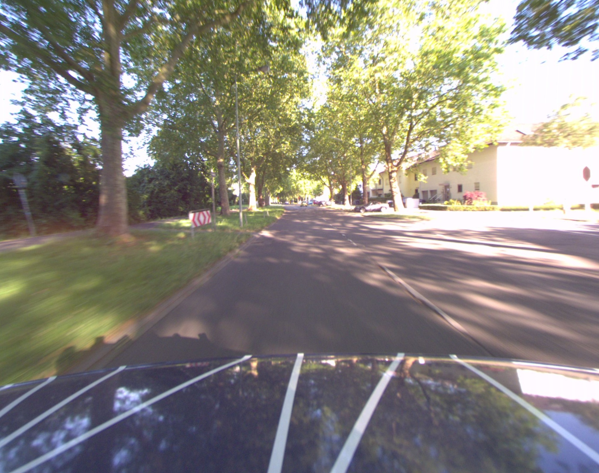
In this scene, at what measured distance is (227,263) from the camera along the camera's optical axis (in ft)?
27.4

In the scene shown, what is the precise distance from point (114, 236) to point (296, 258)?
6127 mm

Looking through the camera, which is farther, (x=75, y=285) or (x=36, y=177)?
(x=36, y=177)

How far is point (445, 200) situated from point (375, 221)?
72.0 ft

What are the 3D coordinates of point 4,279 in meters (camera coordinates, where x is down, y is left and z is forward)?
(0.80, 5.63, 5.83)

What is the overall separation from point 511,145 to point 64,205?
1450 inches

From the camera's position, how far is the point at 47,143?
15619 mm

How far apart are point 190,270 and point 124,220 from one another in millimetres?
5042

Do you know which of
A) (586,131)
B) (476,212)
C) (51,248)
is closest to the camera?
(51,248)

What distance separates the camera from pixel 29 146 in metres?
15.9

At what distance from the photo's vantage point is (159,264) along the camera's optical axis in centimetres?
706

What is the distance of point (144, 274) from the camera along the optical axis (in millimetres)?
6371

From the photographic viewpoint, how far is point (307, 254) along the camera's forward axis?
9.56 m

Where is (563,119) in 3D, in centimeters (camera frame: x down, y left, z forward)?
(-630, -1424, 1532)

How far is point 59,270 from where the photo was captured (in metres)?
6.86

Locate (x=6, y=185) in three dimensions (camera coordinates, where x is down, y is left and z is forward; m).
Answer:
(-2.71, 15.28, 15.37)

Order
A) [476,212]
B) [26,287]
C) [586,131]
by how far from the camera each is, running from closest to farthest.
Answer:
[26,287], [586,131], [476,212]

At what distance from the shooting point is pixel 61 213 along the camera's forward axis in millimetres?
15369

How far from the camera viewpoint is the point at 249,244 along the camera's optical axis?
1176 cm

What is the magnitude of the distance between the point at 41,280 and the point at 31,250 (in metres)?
4.89

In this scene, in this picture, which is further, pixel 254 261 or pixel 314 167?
pixel 314 167

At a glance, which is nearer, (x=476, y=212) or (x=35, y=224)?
(x=35, y=224)

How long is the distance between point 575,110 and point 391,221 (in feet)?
37.8
